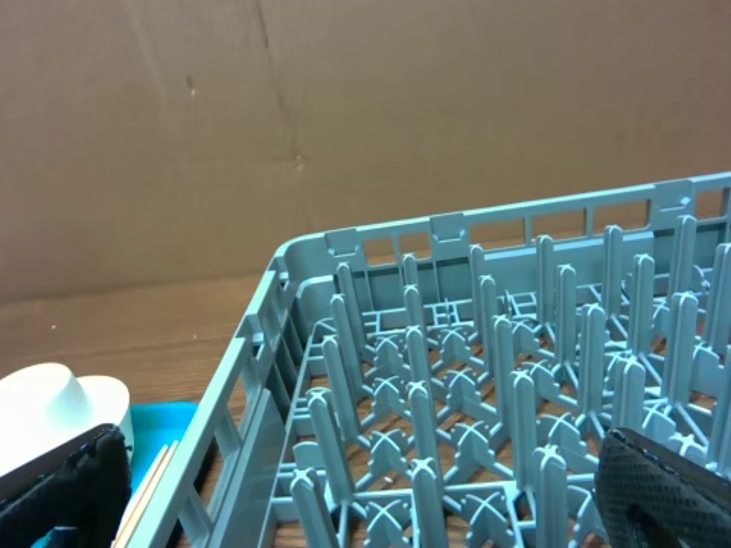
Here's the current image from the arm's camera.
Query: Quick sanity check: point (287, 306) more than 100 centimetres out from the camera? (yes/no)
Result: no
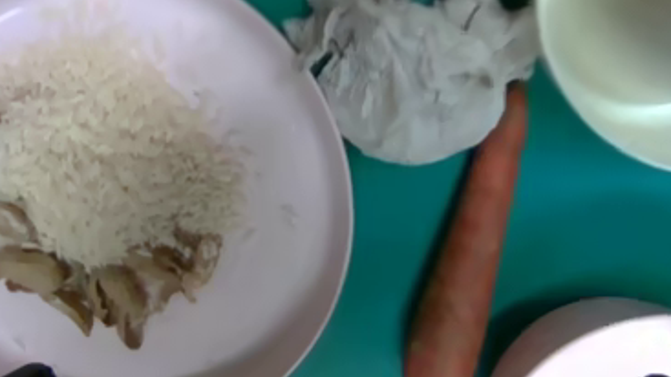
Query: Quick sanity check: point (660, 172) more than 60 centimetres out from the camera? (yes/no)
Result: no
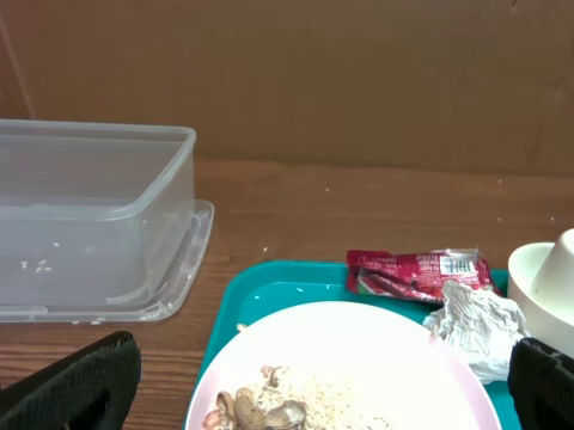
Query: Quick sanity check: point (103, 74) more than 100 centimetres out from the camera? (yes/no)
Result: no
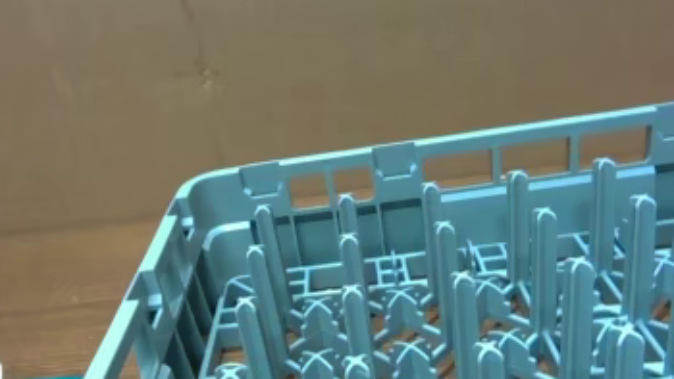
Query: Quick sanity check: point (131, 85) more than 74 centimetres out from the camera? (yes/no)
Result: no
